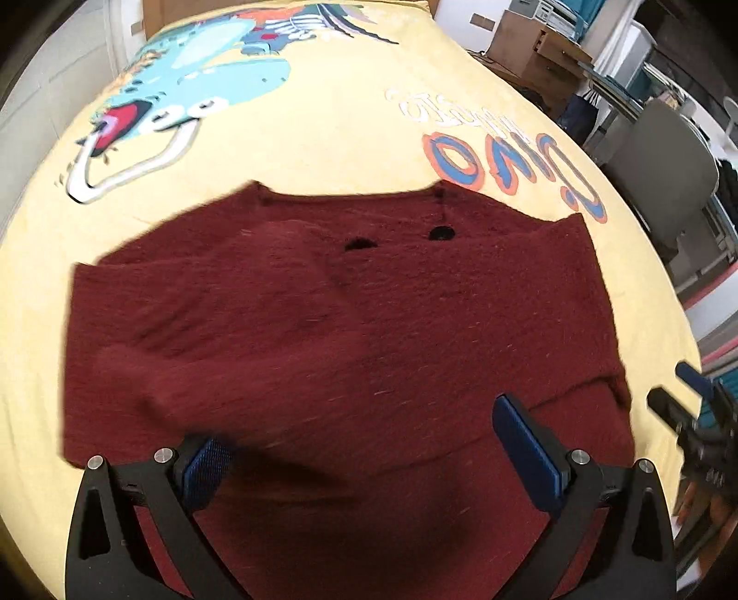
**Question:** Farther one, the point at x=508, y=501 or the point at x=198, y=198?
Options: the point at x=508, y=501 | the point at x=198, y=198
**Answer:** the point at x=198, y=198

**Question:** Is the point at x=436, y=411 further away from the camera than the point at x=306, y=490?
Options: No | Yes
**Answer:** Yes

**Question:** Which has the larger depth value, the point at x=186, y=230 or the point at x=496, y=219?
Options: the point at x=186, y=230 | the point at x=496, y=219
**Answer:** the point at x=496, y=219

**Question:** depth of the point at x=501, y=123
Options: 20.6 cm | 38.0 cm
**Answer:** 38.0 cm

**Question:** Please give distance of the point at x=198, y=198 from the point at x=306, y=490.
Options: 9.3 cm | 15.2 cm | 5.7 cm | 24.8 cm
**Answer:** 24.8 cm

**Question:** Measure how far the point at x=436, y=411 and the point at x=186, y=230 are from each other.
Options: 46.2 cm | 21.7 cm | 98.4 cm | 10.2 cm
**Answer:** 21.7 cm

